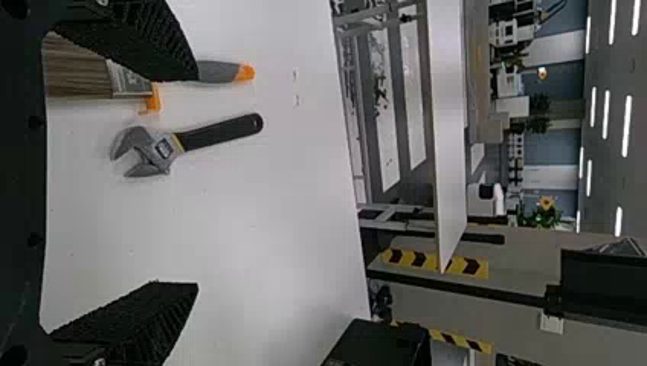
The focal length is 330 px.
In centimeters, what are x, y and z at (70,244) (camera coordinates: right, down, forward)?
(-20.0, 5.0, 25.9)

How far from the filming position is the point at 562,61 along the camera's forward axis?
10214mm

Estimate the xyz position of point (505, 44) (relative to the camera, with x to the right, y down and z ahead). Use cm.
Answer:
(434.1, -326.0, 782.0)

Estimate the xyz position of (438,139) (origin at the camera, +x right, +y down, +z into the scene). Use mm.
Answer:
(439, -160, 1260)

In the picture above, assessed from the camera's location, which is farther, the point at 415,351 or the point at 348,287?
the point at 348,287

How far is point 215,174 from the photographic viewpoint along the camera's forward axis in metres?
0.378

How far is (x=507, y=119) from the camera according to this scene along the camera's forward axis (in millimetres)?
7151

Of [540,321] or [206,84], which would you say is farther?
[540,321]

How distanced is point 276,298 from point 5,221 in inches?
16.07

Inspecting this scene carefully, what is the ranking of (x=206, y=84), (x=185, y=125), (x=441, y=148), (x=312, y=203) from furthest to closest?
(x=441, y=148) > (x=312, y=203) > (x=206, y=84) > (x=185, y=125)

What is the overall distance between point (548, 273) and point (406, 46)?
2.243 m

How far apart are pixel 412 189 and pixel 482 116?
3956 mm

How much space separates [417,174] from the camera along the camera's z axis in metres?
3.489

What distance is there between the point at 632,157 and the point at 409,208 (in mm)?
6664

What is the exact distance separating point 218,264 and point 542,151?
13.750m

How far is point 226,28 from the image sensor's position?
0.388 m

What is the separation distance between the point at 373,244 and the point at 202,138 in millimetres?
2275

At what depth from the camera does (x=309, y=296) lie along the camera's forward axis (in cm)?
53.6

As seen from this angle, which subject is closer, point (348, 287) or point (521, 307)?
point (348, 287)

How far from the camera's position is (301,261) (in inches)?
20.36

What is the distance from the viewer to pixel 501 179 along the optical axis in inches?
404.59

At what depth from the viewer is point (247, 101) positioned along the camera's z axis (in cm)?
41.8

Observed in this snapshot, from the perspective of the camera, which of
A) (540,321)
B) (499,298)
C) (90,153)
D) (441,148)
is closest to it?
(90,153)
